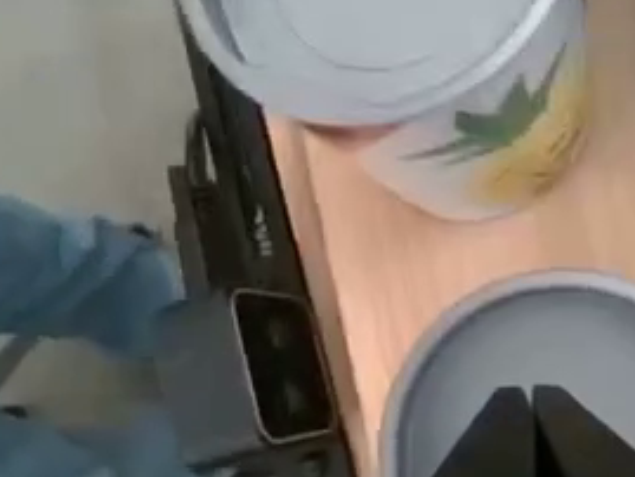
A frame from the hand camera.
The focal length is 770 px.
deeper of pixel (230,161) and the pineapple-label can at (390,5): Pixel (230,161).
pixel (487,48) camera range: 4.5 inches.
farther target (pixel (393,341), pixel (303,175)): Pixel (303,175).
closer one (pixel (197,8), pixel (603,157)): Pixel (197,8).
